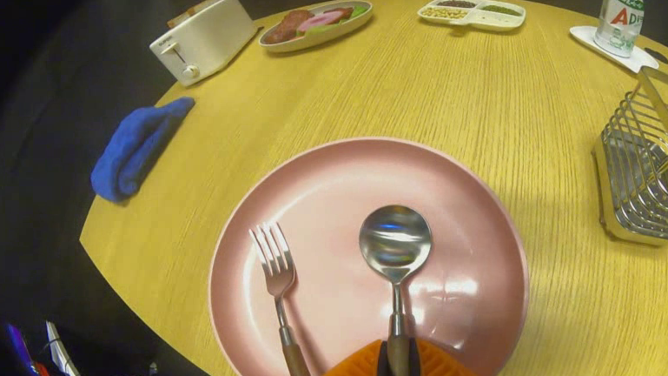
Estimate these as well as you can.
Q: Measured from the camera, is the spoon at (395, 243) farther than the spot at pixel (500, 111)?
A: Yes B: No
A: B
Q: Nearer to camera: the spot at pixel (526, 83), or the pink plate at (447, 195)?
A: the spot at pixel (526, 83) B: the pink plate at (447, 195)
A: B
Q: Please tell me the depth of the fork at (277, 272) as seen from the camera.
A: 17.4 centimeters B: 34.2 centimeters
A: A
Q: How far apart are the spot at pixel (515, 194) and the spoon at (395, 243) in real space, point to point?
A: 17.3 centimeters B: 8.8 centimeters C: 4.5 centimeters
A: B
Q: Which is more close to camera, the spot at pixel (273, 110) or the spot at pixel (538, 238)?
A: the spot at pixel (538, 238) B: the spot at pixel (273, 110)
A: A
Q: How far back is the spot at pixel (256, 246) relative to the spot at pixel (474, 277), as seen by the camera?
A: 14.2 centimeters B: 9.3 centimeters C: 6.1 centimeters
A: C
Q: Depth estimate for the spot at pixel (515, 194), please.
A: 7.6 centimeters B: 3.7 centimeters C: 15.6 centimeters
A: C
